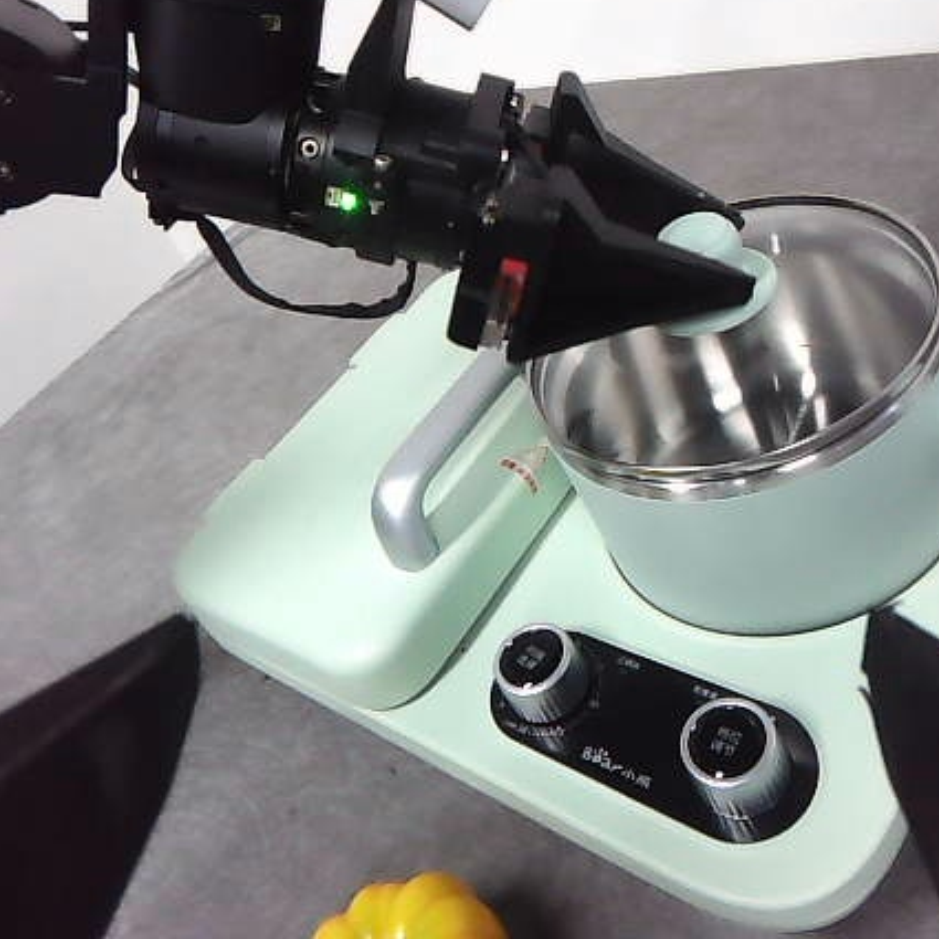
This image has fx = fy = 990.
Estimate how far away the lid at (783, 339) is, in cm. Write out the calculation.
True size ≈ 14.9 cm
Edges: (599, 478), (920, 236)
Size in the image = √((920 - 599)² + (478 - 236)²) = 402 px
Distance = focal length · true size / size in the image = 990 · 14.9 / 402 = 36.7 cm
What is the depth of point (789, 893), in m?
0.311
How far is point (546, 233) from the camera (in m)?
0.304
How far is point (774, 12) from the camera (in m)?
0.812
